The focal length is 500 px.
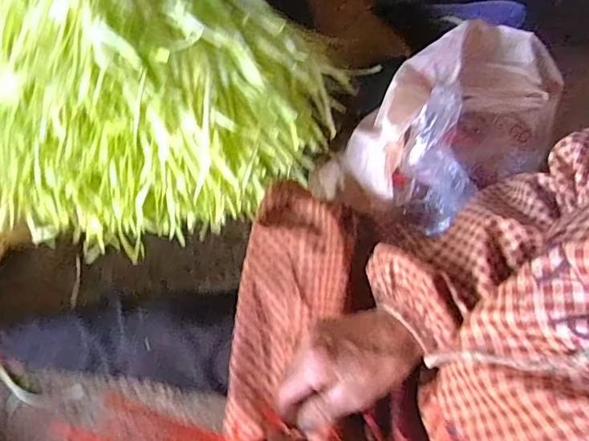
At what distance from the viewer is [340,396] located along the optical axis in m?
0.368

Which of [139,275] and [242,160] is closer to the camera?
[242,160]

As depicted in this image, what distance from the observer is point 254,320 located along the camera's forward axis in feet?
1.658

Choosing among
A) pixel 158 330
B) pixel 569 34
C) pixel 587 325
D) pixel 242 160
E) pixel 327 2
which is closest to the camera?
pixel 587 325

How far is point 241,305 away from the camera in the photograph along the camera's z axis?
511mm

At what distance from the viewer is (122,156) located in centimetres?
56.0

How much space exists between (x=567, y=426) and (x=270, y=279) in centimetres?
30.6

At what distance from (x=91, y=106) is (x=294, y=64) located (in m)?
0.226

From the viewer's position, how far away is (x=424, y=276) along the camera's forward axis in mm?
359

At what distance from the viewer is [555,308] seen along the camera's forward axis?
0.256 m

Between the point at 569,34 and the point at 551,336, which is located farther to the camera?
the point at 569,34

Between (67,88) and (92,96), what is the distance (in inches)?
0.97

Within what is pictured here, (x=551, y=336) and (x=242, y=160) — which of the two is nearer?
(x=551, y=336)

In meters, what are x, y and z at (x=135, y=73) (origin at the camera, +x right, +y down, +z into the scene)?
(-0.158, -0.146, 0.496)

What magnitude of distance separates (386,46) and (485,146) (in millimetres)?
218

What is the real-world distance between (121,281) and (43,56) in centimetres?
39.1

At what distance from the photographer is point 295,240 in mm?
508

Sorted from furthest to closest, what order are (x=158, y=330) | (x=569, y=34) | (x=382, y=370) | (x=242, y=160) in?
(x=569, y=34), (x=242, y=160), (x=158, y=330), (x=382, y=370)

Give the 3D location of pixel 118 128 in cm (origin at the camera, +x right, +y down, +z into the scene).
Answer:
(-18.9, -9.9, 53.8)

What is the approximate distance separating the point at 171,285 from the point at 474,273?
0.561 m

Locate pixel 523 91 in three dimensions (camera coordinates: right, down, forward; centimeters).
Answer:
(27.5, -15.5, 60.1)

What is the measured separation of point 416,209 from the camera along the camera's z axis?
0.548 metres

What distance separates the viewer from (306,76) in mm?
587
